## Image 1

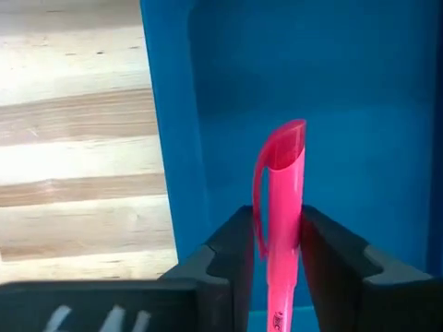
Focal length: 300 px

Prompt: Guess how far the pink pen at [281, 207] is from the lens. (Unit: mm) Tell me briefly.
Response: Looks like 95 mm.

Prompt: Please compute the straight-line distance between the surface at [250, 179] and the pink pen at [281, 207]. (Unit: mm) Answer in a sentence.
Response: It's about 124 mm.

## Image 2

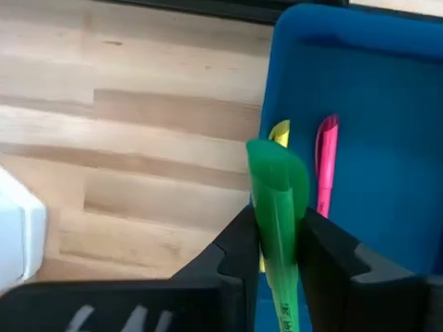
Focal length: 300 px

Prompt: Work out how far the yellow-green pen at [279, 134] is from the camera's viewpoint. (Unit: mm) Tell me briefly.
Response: Roughly 244 mm.

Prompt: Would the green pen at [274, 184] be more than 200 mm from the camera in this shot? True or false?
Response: False.

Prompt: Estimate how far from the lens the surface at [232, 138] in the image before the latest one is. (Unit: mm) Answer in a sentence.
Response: It's about 213 mm away.

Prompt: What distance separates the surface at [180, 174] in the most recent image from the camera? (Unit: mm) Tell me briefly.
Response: Looks like 275 mm.

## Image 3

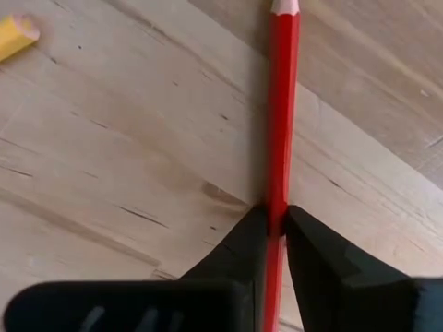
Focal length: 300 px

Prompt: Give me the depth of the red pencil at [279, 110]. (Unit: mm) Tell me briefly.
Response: Around 85 mm.

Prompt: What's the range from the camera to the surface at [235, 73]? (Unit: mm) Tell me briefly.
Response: 85 mm, roughly.

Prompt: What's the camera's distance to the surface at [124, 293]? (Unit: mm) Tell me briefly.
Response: About 35 mm from the camera.

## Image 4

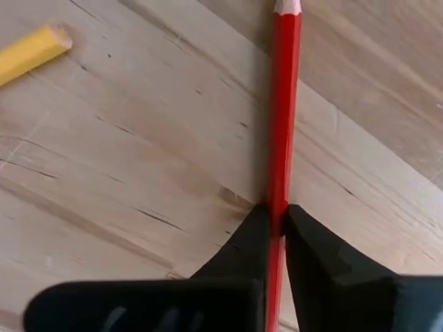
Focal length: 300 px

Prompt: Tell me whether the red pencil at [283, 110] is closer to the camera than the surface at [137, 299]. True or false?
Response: False.

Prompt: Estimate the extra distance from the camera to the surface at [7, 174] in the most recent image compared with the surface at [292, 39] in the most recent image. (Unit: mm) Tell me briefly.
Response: 36 mm, approximately.

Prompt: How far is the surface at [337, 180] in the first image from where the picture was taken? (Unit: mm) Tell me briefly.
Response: About 215 mm.

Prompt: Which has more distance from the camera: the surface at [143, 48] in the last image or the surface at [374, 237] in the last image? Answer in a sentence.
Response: The surface at [374, 237] in the last image is farther.

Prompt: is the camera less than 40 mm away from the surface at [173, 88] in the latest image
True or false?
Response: False.

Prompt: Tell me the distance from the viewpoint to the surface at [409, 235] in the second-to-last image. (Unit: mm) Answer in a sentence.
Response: That's 109 mm.

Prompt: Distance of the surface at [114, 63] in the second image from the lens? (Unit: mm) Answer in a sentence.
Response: The depth is 264 mm.

